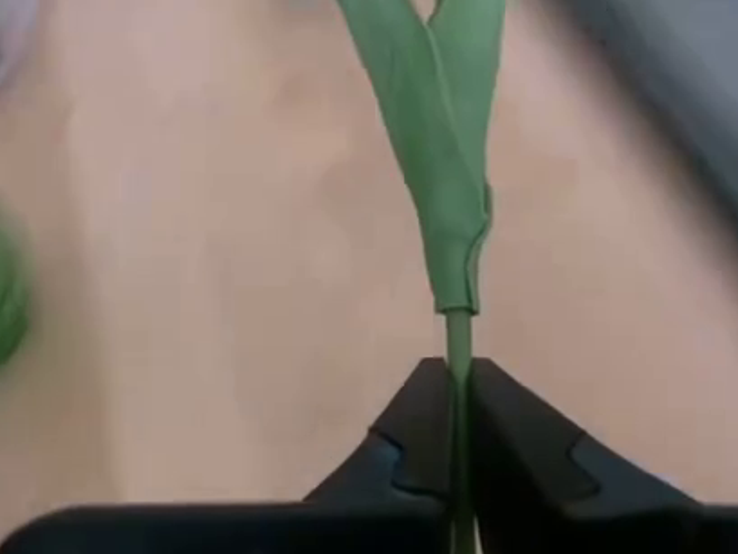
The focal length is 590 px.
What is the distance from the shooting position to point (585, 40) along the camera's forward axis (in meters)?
0.366

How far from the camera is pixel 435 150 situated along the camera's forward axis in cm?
10.3

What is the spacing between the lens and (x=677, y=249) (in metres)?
0.287

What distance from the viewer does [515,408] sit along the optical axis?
8.1 cm

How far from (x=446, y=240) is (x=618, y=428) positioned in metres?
0.179

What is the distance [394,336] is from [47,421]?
139mm

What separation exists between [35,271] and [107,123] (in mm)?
89

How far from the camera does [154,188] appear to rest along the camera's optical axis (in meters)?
0.286

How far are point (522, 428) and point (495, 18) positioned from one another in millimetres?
75

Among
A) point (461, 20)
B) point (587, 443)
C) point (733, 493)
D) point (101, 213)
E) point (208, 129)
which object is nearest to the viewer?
point (587, 443)

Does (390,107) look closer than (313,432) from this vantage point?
Yes

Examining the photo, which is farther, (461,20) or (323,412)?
(323,412)

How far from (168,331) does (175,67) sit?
161mm

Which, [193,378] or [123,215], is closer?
[193,378]

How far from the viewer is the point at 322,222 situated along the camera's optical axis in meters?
0.282

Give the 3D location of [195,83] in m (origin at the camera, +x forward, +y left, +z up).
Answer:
(0.324, 0.094, 0.105)

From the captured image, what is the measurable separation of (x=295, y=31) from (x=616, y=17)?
0.200 meters

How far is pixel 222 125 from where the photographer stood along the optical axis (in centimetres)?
31.0

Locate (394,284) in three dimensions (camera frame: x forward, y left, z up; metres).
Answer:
(0.267, -0.012, -0.003)

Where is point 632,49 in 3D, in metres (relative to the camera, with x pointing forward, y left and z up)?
(0.343, -0.160, 0.138)

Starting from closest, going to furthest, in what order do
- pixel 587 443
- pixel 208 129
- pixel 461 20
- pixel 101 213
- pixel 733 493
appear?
1. pixel 587 443
2. pixel 461 20
3. pixel 733 493
4. pixel 101 213
5. pixel 208 129

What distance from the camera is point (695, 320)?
26.7cm

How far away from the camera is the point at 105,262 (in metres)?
0.264
